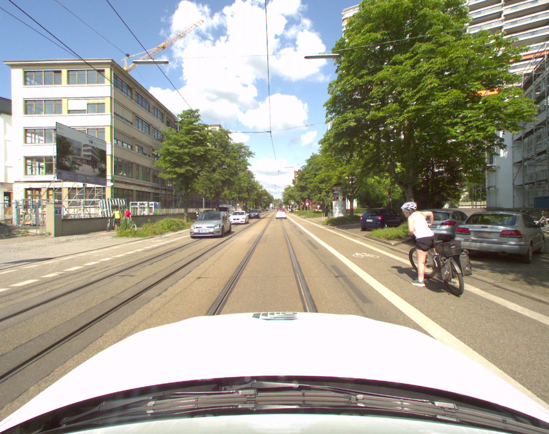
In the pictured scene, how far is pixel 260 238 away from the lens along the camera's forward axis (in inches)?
581

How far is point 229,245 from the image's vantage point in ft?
37.4

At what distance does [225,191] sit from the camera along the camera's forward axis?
49.4 m

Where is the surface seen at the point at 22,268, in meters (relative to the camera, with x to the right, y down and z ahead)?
(-7.12, 1.43, 7.77)

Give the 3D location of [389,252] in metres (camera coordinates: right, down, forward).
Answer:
(4.11, 1.22, 9.89)

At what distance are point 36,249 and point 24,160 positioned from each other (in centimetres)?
3464

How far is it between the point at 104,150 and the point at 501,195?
35.1 meters

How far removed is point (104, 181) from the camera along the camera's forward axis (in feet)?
70.2

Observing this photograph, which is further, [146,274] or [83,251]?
[83,251]

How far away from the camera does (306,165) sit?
48087mm

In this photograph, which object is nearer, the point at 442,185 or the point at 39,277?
the point at 39,277

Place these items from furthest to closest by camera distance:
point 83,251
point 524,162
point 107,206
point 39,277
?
point 524,162, point 107,206, point 83,251, point 39,277

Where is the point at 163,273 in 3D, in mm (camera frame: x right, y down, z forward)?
(-2719, 1349, 6775)

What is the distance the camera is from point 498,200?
2636cm

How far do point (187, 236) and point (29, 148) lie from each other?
3492 cm

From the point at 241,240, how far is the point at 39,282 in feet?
27.3

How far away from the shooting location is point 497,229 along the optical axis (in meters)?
7.62

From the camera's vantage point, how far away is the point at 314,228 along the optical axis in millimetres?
21748

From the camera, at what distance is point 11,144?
118 feet

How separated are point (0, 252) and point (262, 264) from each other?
36.0 feet

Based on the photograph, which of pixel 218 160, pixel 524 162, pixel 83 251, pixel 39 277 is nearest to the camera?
pixel 39 277

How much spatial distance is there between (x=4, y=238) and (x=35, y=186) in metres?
26.7
